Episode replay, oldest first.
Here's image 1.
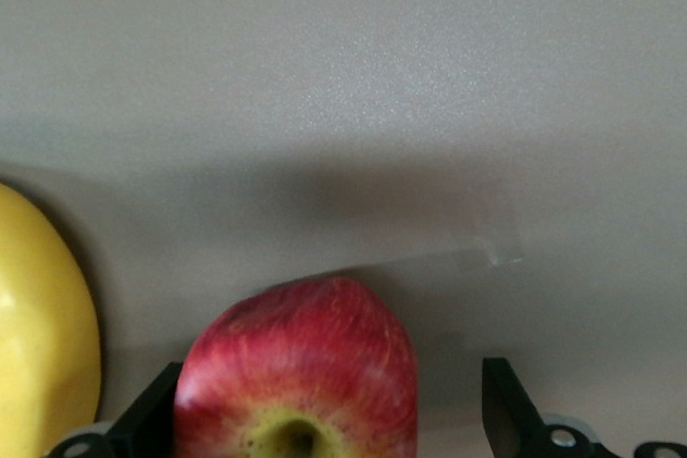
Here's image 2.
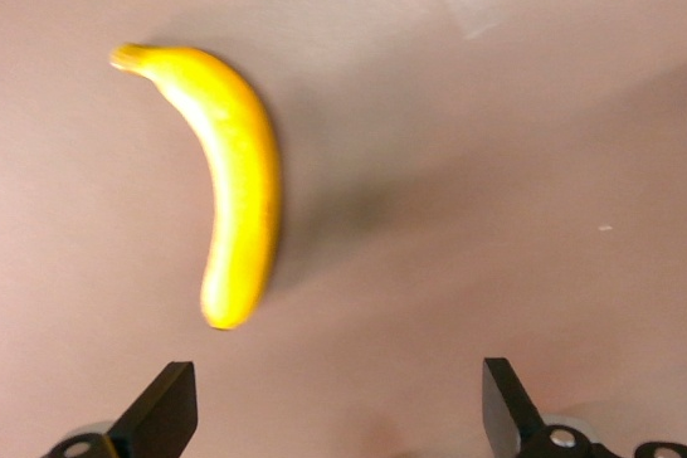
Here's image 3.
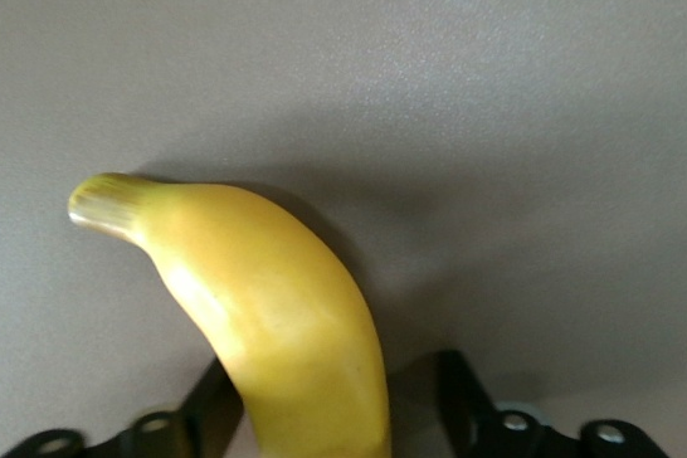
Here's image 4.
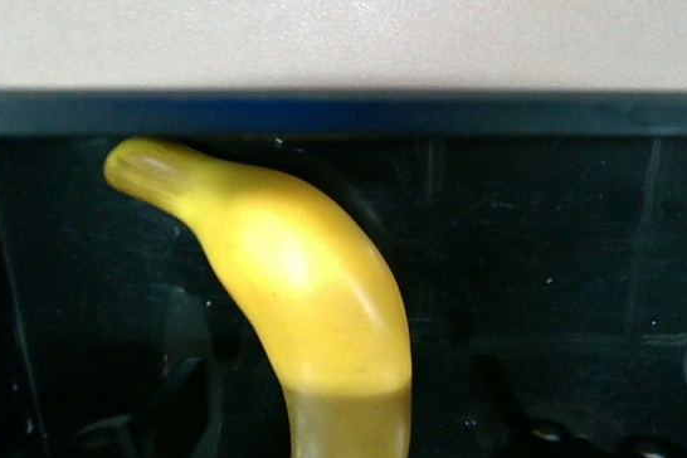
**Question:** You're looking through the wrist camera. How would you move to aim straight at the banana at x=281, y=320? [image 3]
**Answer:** Left 0.5 inches, up 1.3 inches.

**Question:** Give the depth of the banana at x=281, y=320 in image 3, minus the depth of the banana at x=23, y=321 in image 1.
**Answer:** -1.3 inches.

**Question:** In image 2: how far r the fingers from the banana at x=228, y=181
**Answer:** ~6.2 inches.

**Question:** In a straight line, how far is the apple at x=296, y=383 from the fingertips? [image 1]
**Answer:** ~1.9 inches.

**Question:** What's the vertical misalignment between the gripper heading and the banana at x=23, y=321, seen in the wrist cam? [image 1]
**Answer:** Up 0.8 inches.

